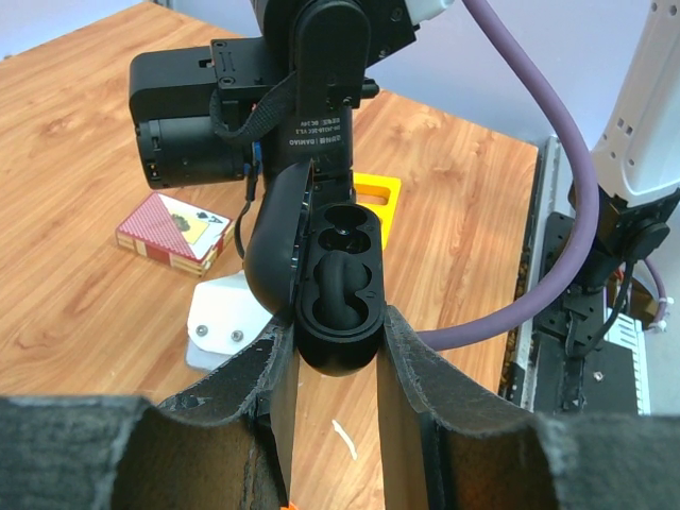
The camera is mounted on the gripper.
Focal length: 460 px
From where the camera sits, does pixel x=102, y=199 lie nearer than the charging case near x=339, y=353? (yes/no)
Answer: No.
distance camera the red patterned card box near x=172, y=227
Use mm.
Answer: That's 437 mm.
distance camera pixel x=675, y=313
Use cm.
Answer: Approximately 51.4 cm.
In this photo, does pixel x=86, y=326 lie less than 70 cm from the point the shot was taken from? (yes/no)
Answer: Yes.
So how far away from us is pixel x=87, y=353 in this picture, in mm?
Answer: It's about 363 mm away.
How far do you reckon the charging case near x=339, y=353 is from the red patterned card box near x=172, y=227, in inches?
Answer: That's roughly 14.3 in.
